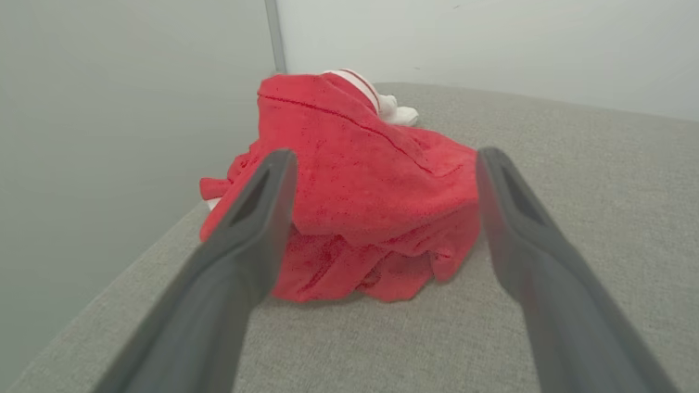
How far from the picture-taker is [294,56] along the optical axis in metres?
0.87

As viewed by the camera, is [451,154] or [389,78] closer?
[451,154]

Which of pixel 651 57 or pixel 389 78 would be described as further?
pixel 389 78

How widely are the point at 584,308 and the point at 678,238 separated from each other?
279mm

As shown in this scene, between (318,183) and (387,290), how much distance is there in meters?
0.09

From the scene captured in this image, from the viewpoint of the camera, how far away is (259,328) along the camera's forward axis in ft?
0.91

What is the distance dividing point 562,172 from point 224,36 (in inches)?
23.39

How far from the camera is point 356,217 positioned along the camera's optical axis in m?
0.22

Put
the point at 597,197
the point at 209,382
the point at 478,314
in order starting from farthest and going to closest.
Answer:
the point at 597,197
the point at 478,314
the point at 209,382

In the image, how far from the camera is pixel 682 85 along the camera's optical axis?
0.56 meters

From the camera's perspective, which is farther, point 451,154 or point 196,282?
point 451,154

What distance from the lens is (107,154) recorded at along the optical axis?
63.3 centimetres

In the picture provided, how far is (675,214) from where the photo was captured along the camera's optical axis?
0.30m

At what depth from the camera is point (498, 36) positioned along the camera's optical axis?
65.2 cm

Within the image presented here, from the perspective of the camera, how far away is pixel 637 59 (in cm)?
57.3

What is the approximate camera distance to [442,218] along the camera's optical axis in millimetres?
246

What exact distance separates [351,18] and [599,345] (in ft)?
2.54

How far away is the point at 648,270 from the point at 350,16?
0.64 m

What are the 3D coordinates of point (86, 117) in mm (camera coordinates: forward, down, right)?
(594, -101, -330)

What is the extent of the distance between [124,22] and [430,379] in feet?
1.93

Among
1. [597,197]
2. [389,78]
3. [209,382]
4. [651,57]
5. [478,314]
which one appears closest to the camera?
[209,382]

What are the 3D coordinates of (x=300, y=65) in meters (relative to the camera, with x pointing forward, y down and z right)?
(0.857, -0.250, -0.095)

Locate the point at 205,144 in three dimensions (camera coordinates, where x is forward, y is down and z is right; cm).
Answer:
(77.1, -8.8, -23.7)
